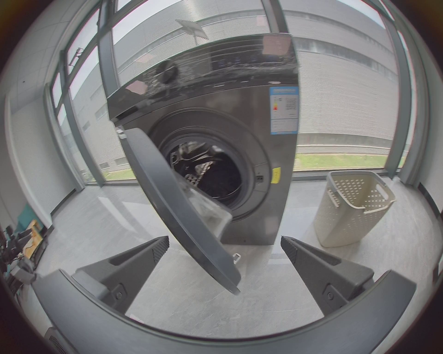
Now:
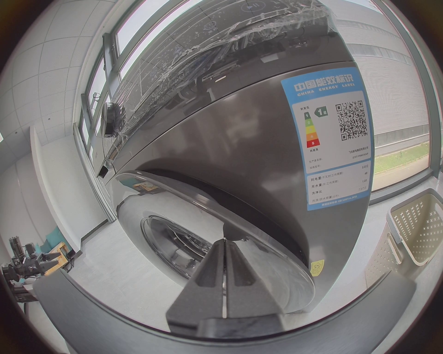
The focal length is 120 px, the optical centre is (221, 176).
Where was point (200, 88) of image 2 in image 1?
[241, 80]
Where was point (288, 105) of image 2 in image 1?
[269, 95]
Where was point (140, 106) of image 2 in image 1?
[207, 75]
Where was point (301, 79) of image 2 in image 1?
[276, 88]
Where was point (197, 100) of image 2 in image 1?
[239, 84]
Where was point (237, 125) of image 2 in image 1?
[251, 97]
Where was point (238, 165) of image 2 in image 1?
[248, 112]
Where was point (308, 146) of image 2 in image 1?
[273, 109]
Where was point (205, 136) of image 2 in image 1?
[238, 98]
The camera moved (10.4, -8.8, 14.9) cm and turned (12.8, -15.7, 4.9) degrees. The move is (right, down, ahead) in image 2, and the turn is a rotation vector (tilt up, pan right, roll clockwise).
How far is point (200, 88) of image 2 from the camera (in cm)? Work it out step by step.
Match in image 1: (241, 80)
Lens distortion: too large to triangulate
Estimated depth ≈ 8.1 cm
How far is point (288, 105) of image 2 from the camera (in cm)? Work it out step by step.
Match in image 1: (269, 95)
Lens distortion: too large to triangulate
Estimated depth ≈ 6.8 cm
